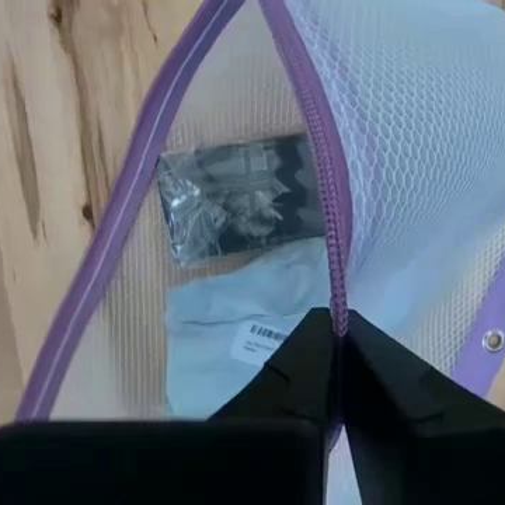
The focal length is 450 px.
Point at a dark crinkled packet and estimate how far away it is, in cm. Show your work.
Pixel: (239, 204)
Endpoints: (229, 143), (250, 249)
Span in the image = √((250 − 229)² + (249 − 143)²) = 108 px
Real span ≈ 5.9 cm
Depth = focal length × real span / span in the image = 450 × 5.9 / 108 = 24.6 cm
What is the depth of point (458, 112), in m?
0.228
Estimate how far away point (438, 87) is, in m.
0.227
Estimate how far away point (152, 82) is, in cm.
24.5
